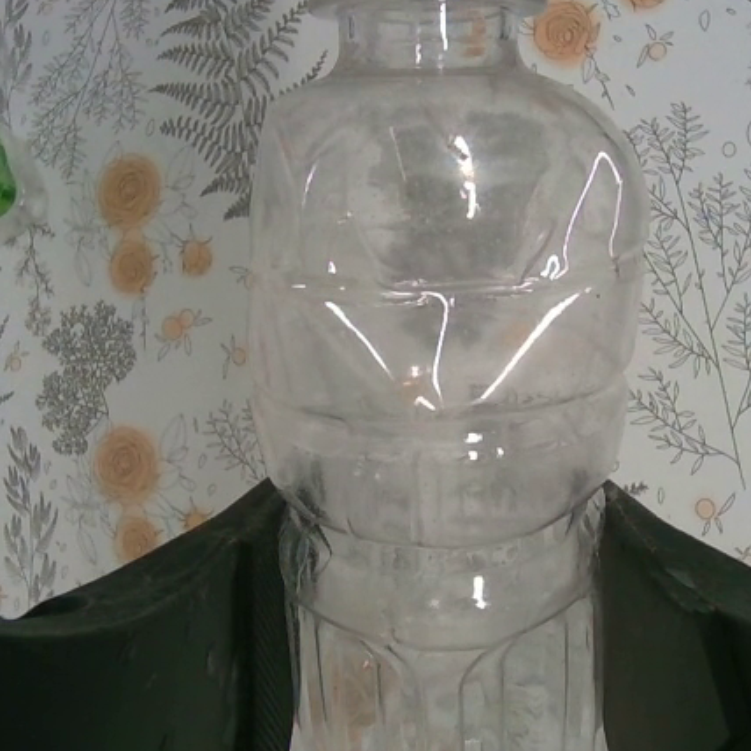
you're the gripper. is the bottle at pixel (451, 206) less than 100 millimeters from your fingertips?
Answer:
Yes.
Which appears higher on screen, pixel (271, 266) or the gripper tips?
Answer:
Pixel (271, 266).
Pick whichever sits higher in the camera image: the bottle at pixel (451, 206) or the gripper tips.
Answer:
The bottle at pixel (451, 206).
